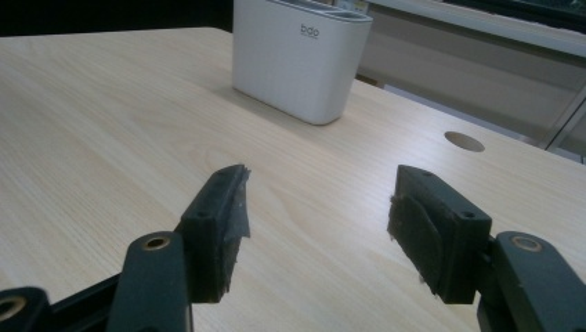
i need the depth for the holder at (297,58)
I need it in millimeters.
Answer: 306 mm
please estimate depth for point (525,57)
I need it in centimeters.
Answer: 123.9 cm
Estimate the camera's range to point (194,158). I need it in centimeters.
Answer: 24.8 cm
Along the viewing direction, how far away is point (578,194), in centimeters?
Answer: 31.9 cm
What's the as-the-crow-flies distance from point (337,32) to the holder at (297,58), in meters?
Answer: 0.049 m
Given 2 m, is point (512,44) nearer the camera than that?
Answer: yes
